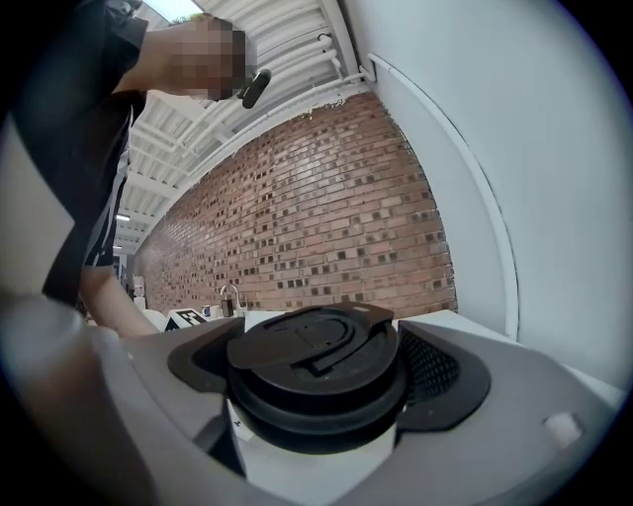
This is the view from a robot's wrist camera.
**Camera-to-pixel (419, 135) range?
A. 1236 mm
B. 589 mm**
B

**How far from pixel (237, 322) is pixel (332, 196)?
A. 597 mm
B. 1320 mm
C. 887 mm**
C

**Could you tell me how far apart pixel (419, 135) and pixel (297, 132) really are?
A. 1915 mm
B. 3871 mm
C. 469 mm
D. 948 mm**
D

